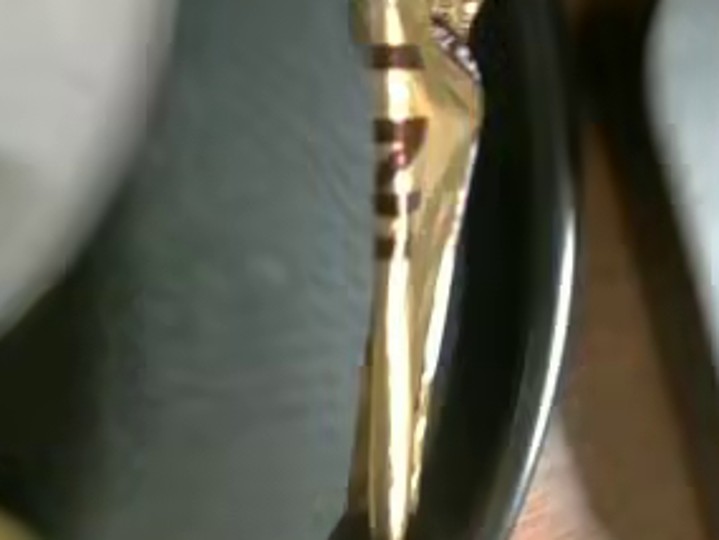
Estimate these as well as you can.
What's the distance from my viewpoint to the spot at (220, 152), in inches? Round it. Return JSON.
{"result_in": 6}

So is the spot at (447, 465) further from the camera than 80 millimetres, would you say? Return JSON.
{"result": true}

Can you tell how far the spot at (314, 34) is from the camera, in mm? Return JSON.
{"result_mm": 151}

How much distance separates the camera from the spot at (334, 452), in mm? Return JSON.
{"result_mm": 176}

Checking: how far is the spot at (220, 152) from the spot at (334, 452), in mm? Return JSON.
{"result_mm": 68}

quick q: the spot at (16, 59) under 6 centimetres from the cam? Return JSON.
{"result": false}

